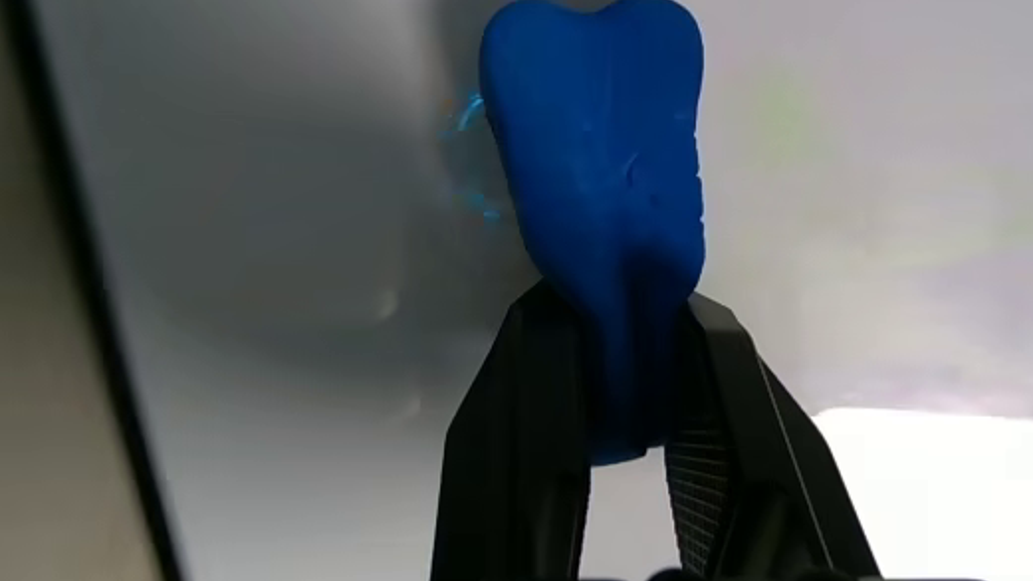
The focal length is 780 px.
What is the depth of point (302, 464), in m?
0.15
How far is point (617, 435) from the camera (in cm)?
12.5
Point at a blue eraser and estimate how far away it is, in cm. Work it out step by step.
Pixel: (591, 94)
Opposite edges: (521, 229), (702, 227)
Span in the image = √((702 - 521)² + (229 - 227)²) = 181 px
True span ≈ 3.0 cm
Distance from the camera = focal length × true span / span in the image = 780 × 3.0 / 181 = 12.9 cm
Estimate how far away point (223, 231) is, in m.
0.13
